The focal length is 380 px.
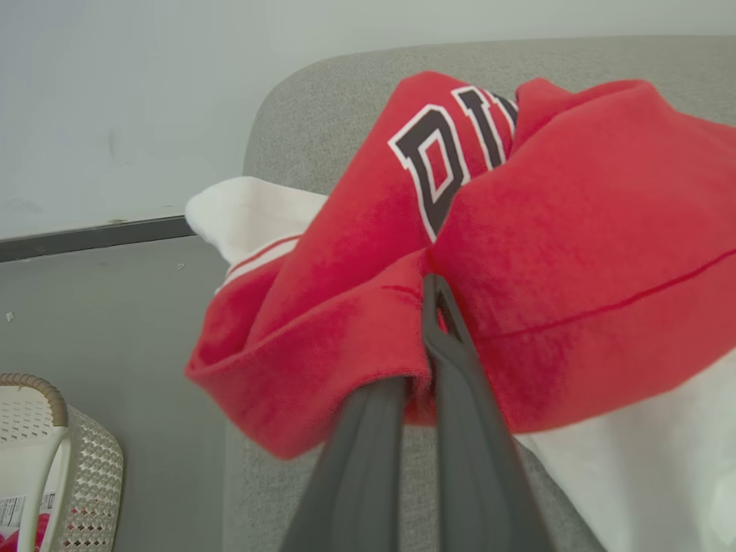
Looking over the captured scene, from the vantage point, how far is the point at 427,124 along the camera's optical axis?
102 millimetres

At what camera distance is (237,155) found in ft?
1.664

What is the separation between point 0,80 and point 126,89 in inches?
4.74

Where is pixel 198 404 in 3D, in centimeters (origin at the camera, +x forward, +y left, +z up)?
(48.5, 20.8, -15.9)

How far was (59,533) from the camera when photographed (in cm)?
30.7

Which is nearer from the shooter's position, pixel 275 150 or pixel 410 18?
pixel 275 150

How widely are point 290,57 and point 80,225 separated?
0.415 m

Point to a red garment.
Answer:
(599,253)

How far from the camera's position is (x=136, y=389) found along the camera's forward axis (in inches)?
19.57

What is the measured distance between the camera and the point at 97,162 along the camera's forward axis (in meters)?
0.494

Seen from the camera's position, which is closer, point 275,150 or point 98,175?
point 275,150

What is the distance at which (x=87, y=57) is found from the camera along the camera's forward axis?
0.388 meters

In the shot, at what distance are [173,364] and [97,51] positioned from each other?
1.190ft

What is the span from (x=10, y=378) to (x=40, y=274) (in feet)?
1.020

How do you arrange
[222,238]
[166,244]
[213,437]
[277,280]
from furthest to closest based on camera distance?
[166,244], [213,437], [222,238], [277,280]

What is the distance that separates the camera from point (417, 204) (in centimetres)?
10.1

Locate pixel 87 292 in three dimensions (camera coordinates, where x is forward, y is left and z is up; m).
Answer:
(0.577, 0.409, -0.024)

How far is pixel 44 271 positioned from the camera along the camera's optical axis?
0.603 metres
